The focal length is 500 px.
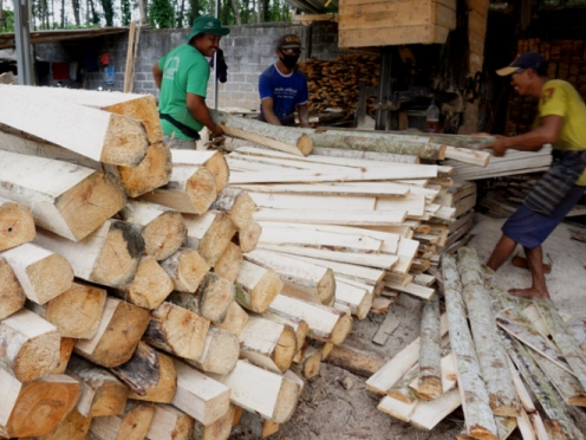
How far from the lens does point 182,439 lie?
2.26 meters

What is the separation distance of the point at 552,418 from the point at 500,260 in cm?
213

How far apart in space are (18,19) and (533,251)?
5.58m

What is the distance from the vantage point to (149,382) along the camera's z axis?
205cm

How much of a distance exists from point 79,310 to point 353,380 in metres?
2.00

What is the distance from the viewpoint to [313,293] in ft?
9.46

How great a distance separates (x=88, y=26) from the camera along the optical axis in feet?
63.2

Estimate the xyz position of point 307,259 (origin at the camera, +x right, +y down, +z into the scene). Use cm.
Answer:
(10, 28, 357)

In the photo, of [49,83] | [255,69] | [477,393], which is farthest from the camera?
[49,83]

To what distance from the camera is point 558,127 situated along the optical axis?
3.99 m

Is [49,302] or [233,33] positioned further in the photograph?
[233,33]

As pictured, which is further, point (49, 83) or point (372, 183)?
point (49, 83)

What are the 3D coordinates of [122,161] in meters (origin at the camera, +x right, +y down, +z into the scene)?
(-0.57, -0.20, 1.67)

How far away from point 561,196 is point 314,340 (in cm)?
253

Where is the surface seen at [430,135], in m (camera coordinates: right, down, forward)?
(1.33, -0.82, 4.90)

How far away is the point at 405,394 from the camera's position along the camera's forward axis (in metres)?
2.78

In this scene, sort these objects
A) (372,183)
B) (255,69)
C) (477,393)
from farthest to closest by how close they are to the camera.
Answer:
(255,69)
(372,183)
(477,393)

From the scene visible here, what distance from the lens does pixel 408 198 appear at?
3.77 metres

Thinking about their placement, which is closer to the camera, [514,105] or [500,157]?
[500,157]

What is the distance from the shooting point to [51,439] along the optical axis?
200 cm

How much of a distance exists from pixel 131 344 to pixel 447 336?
2189mm

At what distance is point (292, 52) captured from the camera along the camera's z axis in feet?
18.2

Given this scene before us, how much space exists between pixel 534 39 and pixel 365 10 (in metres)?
5.60
